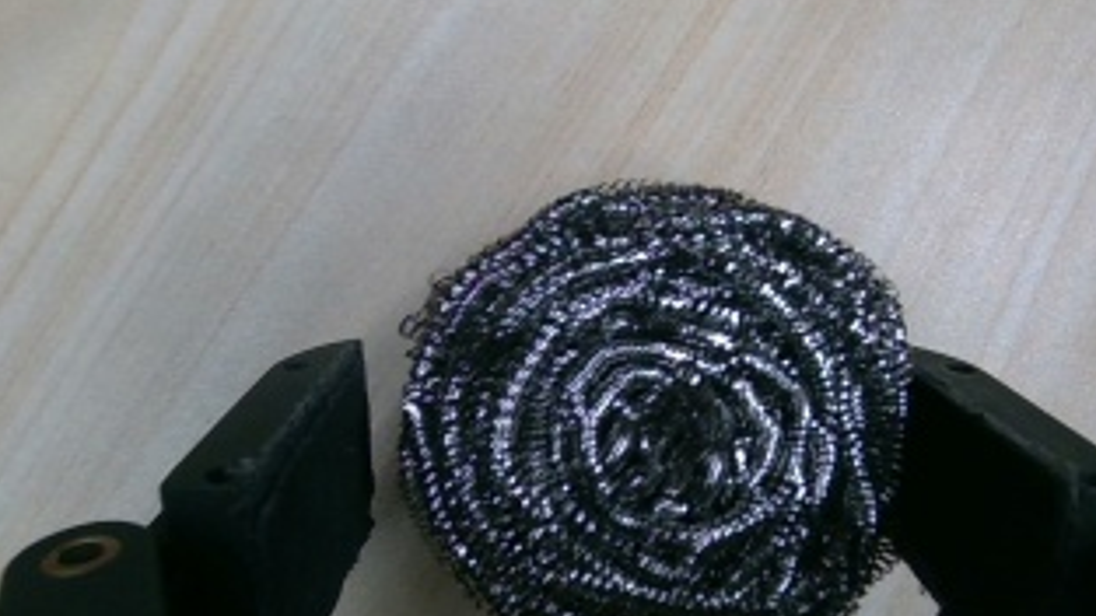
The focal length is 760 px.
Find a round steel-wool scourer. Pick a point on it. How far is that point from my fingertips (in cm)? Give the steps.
Where the fingertips would meet: pixel (614, 393), depth ≈ 11.4 cm
Round steel-wool scourer: pixel (649, 439), depth ≈ 7.8 cm
Forward = object depth - fingertip depth = 7.8 - 11.4 = -3.6 cm
Right of the fingertips ≈ 0.1 cm
Down from the fingertips ≈ 0.2 cm
Distance = sqrt(forward^2 + right^2 + down^2) = sqrt((-3.6)^2 + 0.1^2 + 0.2^2) = 3.6 cm
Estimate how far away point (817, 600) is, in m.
0.08
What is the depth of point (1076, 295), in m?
0.12
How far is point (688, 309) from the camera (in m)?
0.08
